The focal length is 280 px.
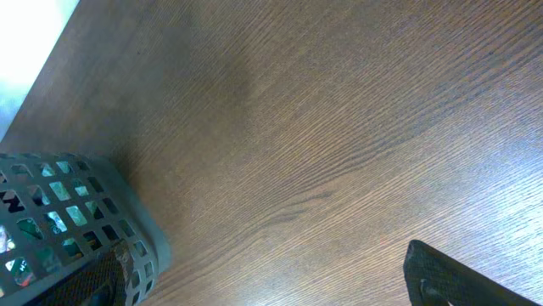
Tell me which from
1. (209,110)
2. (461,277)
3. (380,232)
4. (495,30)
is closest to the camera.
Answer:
(461,277)

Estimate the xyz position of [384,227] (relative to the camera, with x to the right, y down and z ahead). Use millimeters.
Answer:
(117, 76, 277)

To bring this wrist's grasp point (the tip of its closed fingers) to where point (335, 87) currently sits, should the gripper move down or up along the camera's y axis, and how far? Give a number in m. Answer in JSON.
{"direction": "up", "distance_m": 0.100}

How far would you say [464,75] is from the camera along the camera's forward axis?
0.23m

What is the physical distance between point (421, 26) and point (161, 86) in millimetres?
303

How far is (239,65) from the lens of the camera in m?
0.31

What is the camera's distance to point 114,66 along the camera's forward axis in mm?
390

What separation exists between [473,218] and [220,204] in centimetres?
26.8

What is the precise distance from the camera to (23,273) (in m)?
0.25

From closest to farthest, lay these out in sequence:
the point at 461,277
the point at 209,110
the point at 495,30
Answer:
the point at 461,277
the point at 495,30
the point at 209,110

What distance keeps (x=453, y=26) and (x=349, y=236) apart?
218 mm

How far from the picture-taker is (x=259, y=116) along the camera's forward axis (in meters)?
0.31

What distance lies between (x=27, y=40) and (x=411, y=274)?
556 mm

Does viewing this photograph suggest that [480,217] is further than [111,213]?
No

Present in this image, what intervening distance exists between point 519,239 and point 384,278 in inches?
4.76

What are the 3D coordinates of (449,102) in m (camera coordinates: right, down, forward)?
(0.159, -0.044, 0.241)

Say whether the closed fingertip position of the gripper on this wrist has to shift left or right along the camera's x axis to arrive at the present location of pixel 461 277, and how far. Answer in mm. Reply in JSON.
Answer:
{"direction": "right", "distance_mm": 48}

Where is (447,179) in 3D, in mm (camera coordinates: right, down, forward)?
(163, 25, 250)

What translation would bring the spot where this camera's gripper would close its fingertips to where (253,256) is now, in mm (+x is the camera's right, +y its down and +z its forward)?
(-19, 95, 247)

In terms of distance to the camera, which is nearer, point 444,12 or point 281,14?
point 444,12

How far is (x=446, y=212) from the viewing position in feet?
0.83

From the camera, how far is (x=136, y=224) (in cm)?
37.9

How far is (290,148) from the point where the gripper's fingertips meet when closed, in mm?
214

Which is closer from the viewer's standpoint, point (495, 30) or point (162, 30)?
point (495, 30)

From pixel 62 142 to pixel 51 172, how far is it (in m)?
0.15

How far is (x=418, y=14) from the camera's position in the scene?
24.2 cm

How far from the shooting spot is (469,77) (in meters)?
0.23
